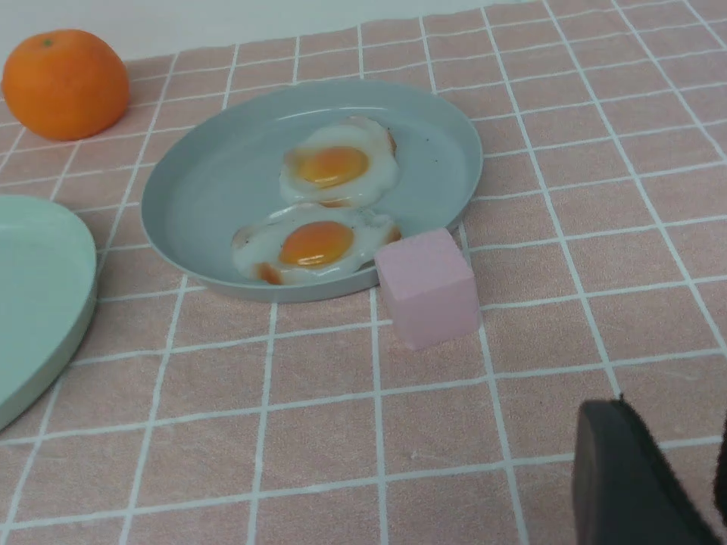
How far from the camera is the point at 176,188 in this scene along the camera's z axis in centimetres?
40.0

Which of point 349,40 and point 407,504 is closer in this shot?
point 407,504

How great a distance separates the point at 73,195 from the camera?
0.427 metres

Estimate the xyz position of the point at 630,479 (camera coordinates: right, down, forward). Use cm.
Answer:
(3.2, 2.5, 8.2)

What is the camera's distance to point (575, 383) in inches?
10.66

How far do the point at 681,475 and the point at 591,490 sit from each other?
0.578ft

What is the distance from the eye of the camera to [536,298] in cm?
30.7

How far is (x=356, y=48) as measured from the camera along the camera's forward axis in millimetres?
515

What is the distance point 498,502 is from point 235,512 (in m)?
0.096

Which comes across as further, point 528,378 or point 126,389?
point 126,389

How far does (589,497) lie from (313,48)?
487 millimetres

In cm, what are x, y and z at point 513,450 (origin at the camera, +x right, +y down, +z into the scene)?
(5.6, 6.7, 25.4)

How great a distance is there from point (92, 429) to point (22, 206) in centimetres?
16.4

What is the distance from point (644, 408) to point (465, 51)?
314 millimetres

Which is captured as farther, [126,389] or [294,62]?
[294,62]

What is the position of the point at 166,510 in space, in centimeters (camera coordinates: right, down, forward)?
(-7.3, 8.9, 26.1)

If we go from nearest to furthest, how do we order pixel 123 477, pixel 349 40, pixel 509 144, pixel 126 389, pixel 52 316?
pixel 123 477 → pixel 126 389 → pixel 52 316 → pixel 509 144 → pixel 349 40

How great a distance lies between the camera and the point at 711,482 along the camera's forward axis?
23.1cm

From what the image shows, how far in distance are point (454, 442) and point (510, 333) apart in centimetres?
5.9

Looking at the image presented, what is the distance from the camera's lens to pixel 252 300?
0.333 m

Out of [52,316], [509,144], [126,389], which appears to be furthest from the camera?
[509,144]

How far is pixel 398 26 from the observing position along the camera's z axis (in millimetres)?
533

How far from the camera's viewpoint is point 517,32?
496 millimetres
